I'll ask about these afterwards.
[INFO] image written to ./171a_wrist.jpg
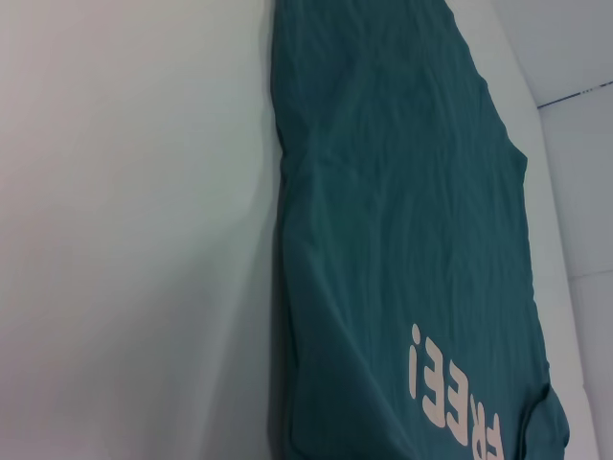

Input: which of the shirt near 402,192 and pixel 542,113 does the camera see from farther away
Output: Pixel 542,113
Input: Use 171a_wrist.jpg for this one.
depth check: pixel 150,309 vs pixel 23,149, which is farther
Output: Pixel 150,309
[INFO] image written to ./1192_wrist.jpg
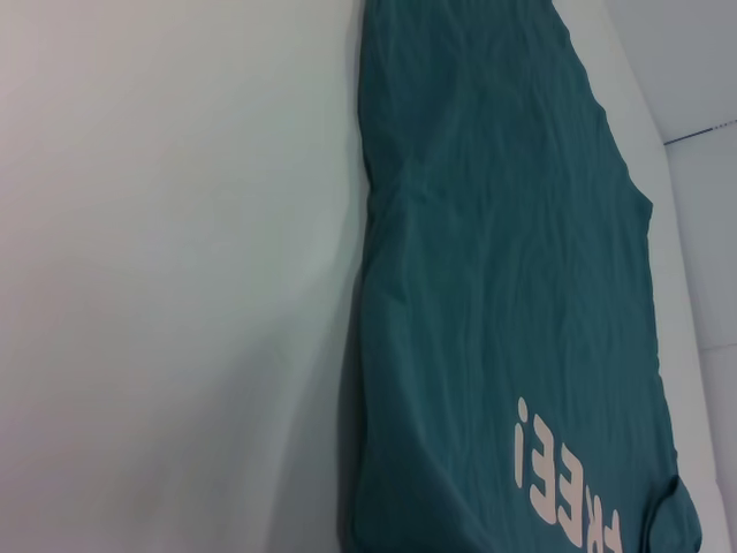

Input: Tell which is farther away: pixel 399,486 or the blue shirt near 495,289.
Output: The blue shirt near 495,289
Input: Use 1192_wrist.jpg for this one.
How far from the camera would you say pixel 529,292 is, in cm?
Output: Approximately 42.3 cm
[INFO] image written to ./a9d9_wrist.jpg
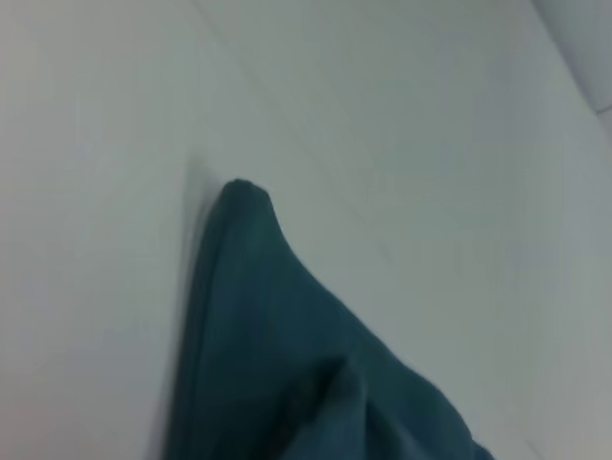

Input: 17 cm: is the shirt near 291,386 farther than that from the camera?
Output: Yep
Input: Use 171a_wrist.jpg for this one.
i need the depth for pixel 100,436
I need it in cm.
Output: Approximately 16.8 cm
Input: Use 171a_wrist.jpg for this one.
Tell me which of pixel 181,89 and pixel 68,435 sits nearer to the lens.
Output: Pixel 68,435
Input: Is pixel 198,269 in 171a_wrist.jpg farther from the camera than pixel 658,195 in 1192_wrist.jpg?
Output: Nope
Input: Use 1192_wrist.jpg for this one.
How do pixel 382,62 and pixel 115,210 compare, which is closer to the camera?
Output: Pixel 115,210
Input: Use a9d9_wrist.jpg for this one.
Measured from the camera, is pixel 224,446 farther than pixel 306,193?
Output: Nope
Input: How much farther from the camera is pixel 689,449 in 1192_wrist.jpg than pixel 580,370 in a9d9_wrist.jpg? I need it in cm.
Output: 16.3 cm
